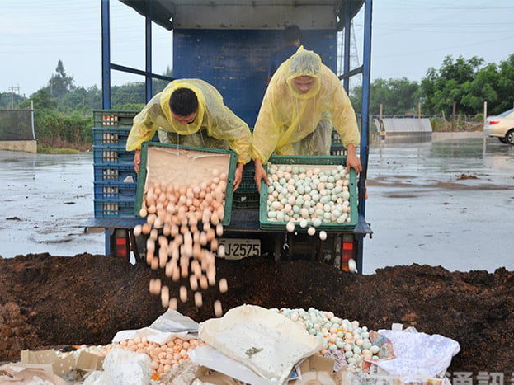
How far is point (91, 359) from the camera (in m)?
3.914
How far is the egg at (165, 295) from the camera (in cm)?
501.2
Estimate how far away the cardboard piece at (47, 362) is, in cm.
386.9
